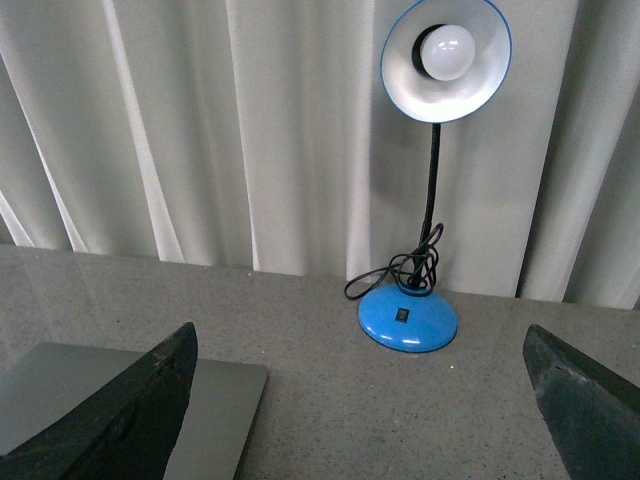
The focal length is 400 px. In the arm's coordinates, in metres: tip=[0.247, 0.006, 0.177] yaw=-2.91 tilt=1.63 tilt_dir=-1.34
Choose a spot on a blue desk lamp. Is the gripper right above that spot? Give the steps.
Blue desk lamp: pixel (409, 318)
Spot straight below the gripper: below the picture
Offset right in the picture ≈ 0.103 m
Offset up in the picture ≈ 0.348 m
Picture right, in the arm's axes = (cos(yaw), sin(yaw)) = (cos(-2.91), sin(-2.91)) = (-0.973, -0.230)
Picture up, in the arm's axes = (-sin(yaw), cos(yaw)) = (0.230, -0.973)
Move = offset right × picture right + offset up × picture up = 0.103 × (-0.973, -0.230) + 0.348 × (0.230, -0.973) = (-0.020, -0.362) m
Target = tip + move = (0.247, 0.006) + (-0.020, -0.362) = (0.227, -0.356) m
Length of the move = √((-0.020)² + (-0.362)²) = 0.363 m
Lined up (within 0.02 m)? 0.363 ≥ 0.02, so no
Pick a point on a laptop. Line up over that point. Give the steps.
Laptop: pixel (225, 401)
Spot straight below the gripper: below the picture
Offset right in the picture ≈ -0.118 m
Offset up in the picture ≈ 0.228 m
Picture right, in the arm's axes = (cos(yaw), sin(yaw)) = (cos(-2.91), sin(-2.91)) = (-0.973, -0.230)
Picture up, in the arm's axes = (-sin(yaw), cos(yaw)) = (0.230, -0.973)
Move = offset right × picture right + offset up × picture up = -0.118 × (-0.973, -0.230) + 0.228 × (0.230, -0.973) = (0.167, -0.195) m
Target = tip + move = (0.247, 0.006) + (0.167, -0.195) = (0.414, -0.189) m
Length of the move = √(0.167² + (-0.195)²) = 0.257 m
Already lined up (within 0.02 m)? 0.257 ≥ 0.02, so no
